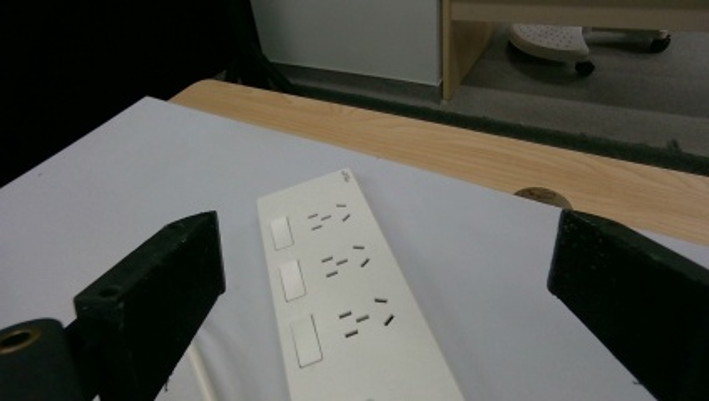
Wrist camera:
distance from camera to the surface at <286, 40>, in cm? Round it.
Estimated at 170 centimeters.

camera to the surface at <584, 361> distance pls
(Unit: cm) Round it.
20 centimeters.

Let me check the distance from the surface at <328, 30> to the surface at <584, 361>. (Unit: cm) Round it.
About 159 centimeters, straight-line.

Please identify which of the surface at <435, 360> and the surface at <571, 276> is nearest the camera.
The surface at <571, 276>, by the look of it.

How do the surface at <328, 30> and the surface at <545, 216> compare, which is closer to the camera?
the surface at <545, 216>

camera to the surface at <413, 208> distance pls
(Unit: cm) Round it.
30 centimeters or so.

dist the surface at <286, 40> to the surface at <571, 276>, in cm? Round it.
My estimate is 183 centimeters.

